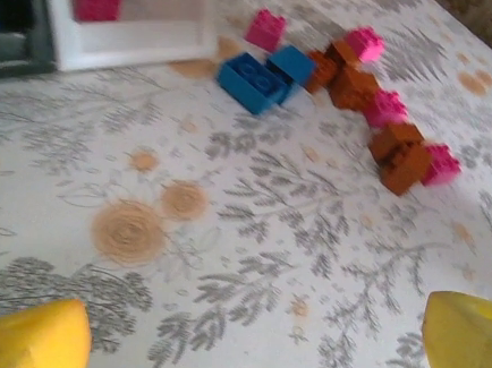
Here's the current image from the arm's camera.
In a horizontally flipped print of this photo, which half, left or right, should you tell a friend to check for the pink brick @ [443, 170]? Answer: Left.
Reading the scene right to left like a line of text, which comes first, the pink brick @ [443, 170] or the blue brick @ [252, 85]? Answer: The pink brick.
